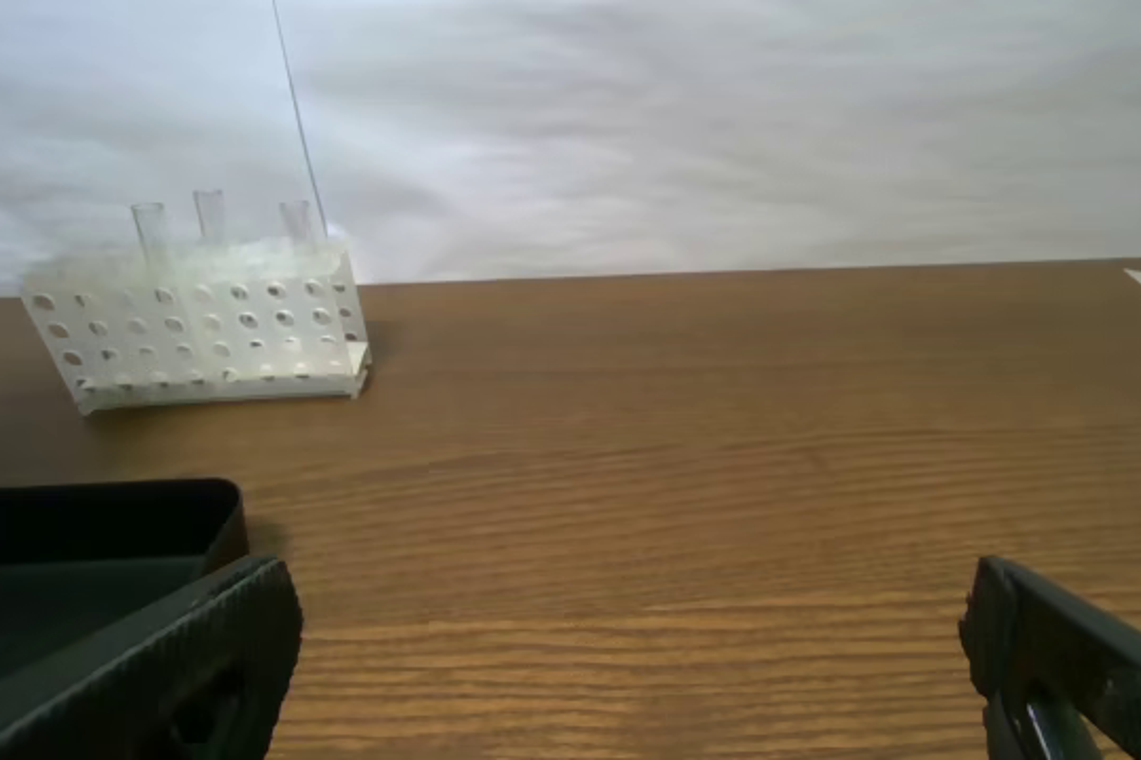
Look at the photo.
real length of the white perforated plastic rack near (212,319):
19 centimetres
